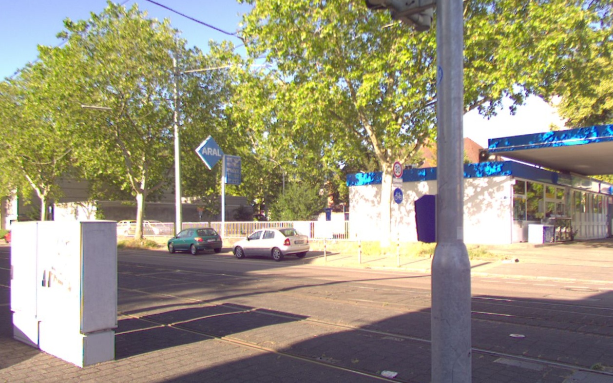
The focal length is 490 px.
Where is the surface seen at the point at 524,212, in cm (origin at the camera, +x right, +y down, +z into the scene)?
(1118, 106, 2461)

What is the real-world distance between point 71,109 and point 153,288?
27918 mm

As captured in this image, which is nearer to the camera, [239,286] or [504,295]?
[504,295]

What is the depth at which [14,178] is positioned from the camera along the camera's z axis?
4621 centimetres

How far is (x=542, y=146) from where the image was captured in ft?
70.3

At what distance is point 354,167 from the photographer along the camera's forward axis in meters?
71.2

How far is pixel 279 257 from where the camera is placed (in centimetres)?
2121

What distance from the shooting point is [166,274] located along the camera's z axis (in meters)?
14.0

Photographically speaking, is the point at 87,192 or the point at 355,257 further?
the point at 87,192

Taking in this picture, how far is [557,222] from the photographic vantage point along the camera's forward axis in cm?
2454

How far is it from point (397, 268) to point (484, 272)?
3.03 m

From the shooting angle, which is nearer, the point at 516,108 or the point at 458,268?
the point at 458,268

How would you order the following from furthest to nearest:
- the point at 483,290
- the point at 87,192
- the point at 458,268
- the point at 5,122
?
the point at 87,192
the point at 5,122
the point at 458,268
the point at 483,290

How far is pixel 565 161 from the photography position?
26.5 m

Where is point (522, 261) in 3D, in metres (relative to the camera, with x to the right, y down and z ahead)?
(7.96, 2.51, 17.60)

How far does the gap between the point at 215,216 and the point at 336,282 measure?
135 feet

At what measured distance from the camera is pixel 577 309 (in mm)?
7392

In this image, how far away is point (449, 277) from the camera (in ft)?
46.5

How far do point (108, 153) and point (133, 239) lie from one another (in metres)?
6.77

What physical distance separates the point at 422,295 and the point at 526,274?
22.2 ft

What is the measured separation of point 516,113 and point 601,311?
1493 cm

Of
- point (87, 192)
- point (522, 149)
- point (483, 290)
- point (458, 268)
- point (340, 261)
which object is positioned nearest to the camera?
point (483, 290)

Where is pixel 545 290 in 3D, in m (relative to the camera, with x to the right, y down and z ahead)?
(5.12, 2.06, 10.14)
